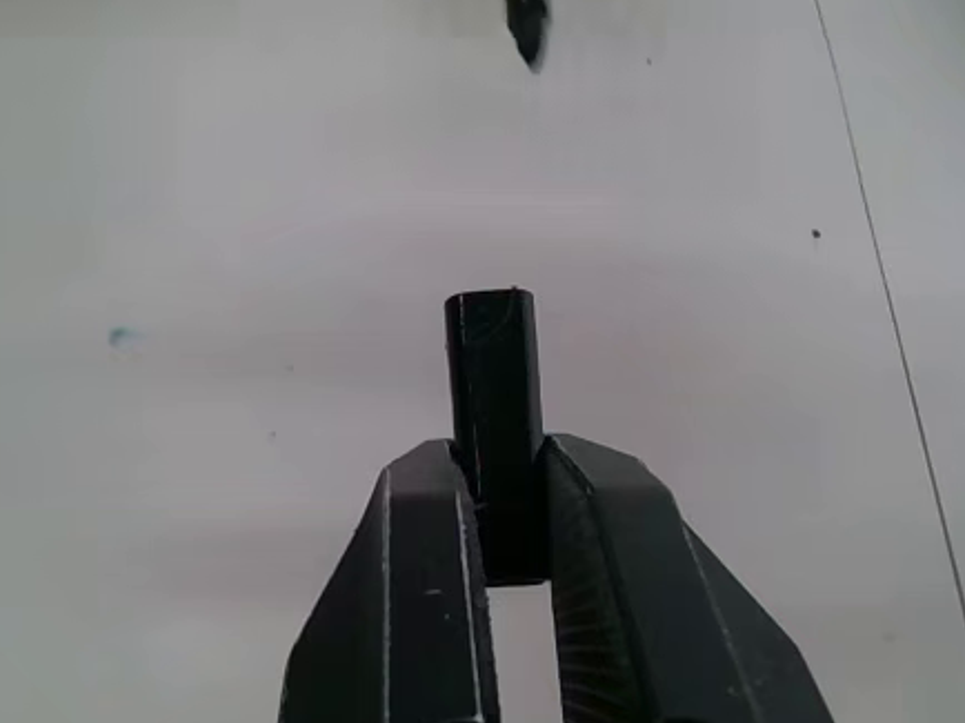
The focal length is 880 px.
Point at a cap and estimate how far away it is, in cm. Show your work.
Pixel: (492, 374)
Edges: (486, 292), (509, 582)
Apparent size = √((509 − 486)² + (582 − 292)²) = 291 px
Physical size ≈ 3.3 cm
Depth = focal length × physical size ÷ apparent size = 880 × 3.3 ÷ 291 = 10.0 cm
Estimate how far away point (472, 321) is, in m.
0.099
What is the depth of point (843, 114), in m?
0.270
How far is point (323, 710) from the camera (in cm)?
6.2
